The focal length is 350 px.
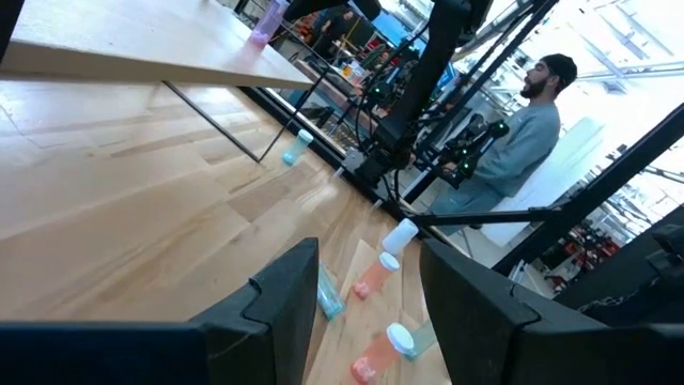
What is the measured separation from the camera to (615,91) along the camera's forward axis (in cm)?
358.9

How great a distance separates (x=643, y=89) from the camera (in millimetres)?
3412

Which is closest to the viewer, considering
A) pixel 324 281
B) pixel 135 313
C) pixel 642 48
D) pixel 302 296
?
pixel 302 296

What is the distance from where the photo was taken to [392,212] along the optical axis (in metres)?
0.763

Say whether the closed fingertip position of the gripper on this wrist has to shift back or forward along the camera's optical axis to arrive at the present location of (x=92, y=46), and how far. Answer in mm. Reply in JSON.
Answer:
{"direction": "forward", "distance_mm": 48}

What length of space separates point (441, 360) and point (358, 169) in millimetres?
429

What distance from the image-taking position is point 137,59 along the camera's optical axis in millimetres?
179

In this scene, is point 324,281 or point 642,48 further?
point 642,48

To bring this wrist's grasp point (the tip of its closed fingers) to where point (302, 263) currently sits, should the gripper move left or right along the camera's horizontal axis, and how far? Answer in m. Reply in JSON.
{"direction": "left", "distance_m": 0.020}

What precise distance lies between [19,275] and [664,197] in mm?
4900

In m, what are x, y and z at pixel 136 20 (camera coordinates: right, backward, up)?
(-0.133, -0.219, 0.112)

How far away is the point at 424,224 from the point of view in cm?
75.8

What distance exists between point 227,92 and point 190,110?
0.602 feet

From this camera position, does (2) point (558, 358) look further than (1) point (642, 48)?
No

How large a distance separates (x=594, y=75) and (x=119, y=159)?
15.096 ft

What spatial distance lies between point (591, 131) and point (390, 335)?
13.253 feet

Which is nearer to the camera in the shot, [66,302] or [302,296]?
[302,296]

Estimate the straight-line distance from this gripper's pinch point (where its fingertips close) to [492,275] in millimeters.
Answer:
39

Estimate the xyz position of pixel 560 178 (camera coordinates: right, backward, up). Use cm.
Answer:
(224.0, -356.0, 18.2)

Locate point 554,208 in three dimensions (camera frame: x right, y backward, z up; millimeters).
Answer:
(423, -694, -25)

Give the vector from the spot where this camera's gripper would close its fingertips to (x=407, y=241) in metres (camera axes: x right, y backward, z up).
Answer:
(0.098, -0.485, -0.059)

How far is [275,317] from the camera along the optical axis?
0.061 meters

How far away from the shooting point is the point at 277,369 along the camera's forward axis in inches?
2.42

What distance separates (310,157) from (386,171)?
0.168 metres

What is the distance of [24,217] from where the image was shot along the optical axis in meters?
0.235

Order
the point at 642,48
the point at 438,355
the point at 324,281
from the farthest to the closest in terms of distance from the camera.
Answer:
1. the point at 642,48
2. the point at 438,355
3. the point at 324,281

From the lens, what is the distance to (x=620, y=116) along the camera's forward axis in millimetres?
3472
